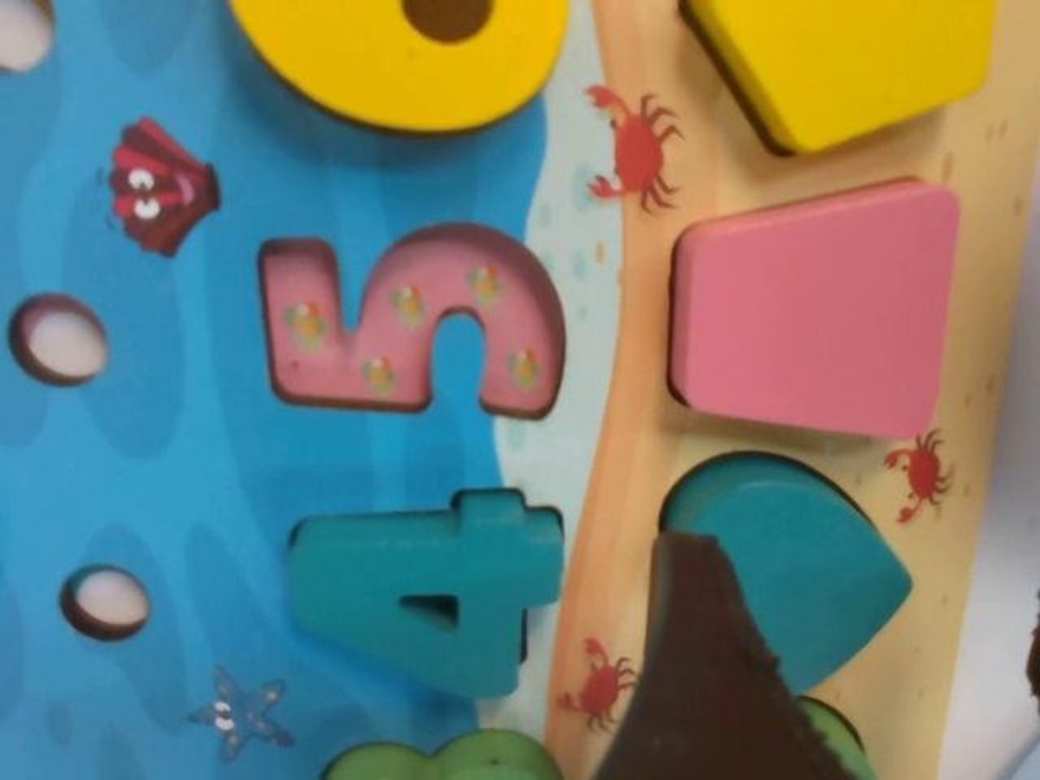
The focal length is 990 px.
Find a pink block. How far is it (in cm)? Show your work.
Pixel: (813, 311)
Endpoints: (673, 285), (948, 316)
Span in pixels = √((948 - 673)² + (316 - 285)²) = 277 px
Physical span ≈ 3.5 cm
Depth = focal length · physical span / span in pixels = 990 · 3.5 / 277 = 12.5 cm
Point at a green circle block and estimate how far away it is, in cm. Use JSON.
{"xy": [844, 736], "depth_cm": 15.7}
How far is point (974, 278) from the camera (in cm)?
13.6
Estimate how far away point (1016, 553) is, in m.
0.152
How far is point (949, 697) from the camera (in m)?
0.160
